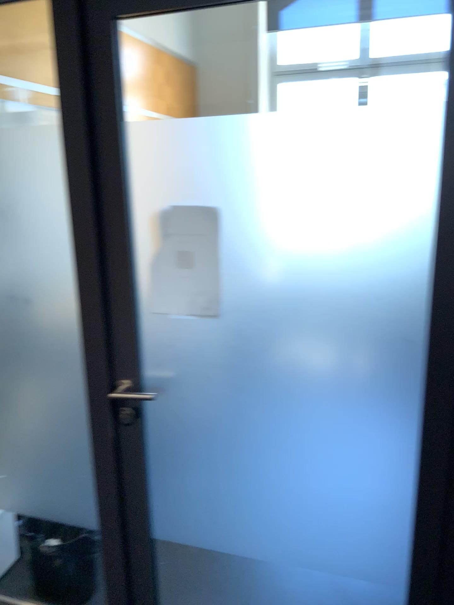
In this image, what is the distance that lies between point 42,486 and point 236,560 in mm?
880

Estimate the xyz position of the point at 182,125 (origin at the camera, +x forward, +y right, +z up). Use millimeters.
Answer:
(1277, -111, 430)

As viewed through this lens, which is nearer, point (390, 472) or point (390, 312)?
point (390, 312)

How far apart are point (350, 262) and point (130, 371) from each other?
68 cm

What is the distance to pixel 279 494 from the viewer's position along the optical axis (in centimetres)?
142

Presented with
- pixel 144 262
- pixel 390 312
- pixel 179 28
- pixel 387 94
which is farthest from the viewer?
pixel 179 28

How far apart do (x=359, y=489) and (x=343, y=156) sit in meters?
0.85

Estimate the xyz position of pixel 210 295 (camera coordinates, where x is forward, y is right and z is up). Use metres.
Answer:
(1.36, -0.04, 0.00)

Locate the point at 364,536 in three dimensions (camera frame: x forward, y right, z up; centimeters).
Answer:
(136, 37, -65)

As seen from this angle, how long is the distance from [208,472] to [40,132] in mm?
1064

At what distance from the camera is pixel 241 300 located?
1328mm

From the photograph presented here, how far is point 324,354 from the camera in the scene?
1.28m

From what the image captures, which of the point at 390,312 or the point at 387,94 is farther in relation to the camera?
the point at 390,312

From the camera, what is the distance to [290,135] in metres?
1.18

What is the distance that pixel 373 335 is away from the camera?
1.23 m

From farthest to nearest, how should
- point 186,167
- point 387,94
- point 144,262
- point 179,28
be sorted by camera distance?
point 179,28 > point 144,262 > point 186,167 > point 387,94

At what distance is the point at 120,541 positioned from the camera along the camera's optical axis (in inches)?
64.3

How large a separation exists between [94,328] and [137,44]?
10.0ft

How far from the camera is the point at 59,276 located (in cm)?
147

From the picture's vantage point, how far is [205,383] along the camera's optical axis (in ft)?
4.64

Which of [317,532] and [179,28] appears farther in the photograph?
[179,28]

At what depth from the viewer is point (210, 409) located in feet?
4.69

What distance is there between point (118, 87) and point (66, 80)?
0.13m
